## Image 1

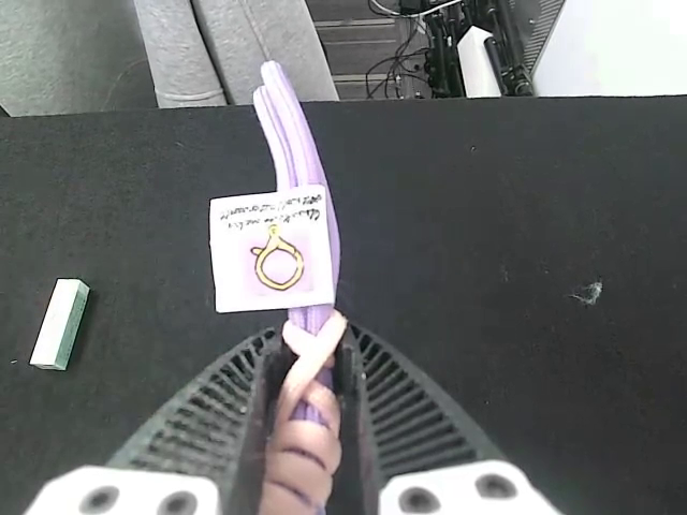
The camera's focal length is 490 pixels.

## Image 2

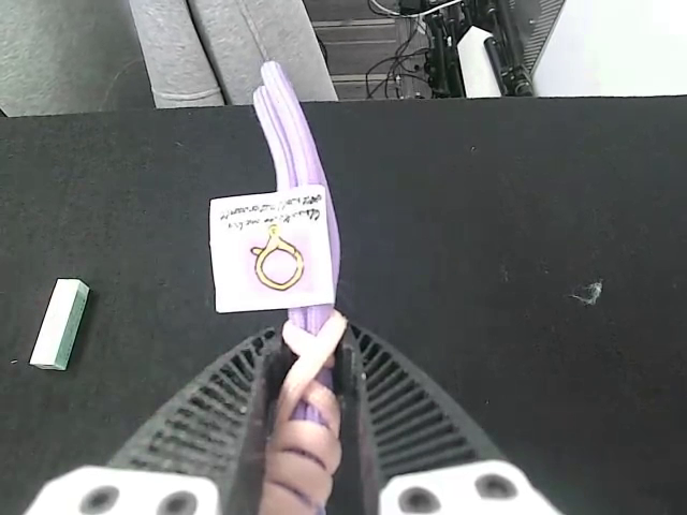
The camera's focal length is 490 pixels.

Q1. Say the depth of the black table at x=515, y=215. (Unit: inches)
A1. I'd say 14.2 inches.

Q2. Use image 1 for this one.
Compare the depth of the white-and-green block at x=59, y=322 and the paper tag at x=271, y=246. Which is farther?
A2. I think the white-and-green block.

